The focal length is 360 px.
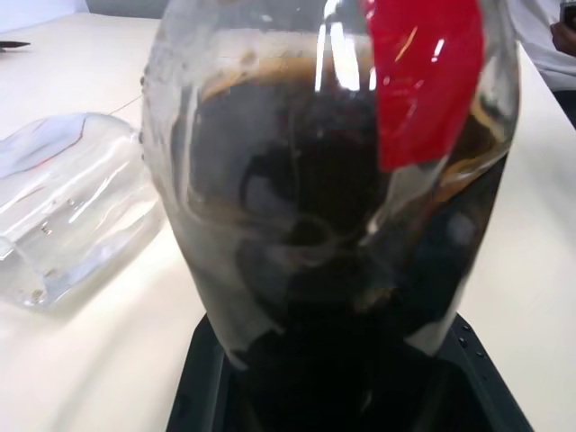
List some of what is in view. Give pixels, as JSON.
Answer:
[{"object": "red label", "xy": [427, 81]}, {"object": "dark drink", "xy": [316, 225]}, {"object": "bottle", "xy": [72, 208]}]

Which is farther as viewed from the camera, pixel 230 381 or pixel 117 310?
pixel 117 310

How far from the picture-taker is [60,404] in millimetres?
122

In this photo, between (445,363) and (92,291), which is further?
(92,291)

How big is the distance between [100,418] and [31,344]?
0.156 ft

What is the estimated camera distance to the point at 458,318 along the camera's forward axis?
7.7 cm

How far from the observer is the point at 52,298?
0.498ft

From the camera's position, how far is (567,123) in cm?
27.7

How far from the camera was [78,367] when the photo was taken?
0.435 feet

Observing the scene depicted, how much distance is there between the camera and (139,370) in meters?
0.132

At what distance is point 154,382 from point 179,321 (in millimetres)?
26

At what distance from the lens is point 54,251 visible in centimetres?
15.2

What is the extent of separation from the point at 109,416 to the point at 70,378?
0.93 inches

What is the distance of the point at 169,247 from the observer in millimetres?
173

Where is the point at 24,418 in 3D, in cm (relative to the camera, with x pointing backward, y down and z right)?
(-11.8, 6.8, -8.8)

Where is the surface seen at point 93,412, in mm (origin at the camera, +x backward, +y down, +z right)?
(-120, 67, -66)

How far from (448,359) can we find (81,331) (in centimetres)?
14.1

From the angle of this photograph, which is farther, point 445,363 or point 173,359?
point 173,359
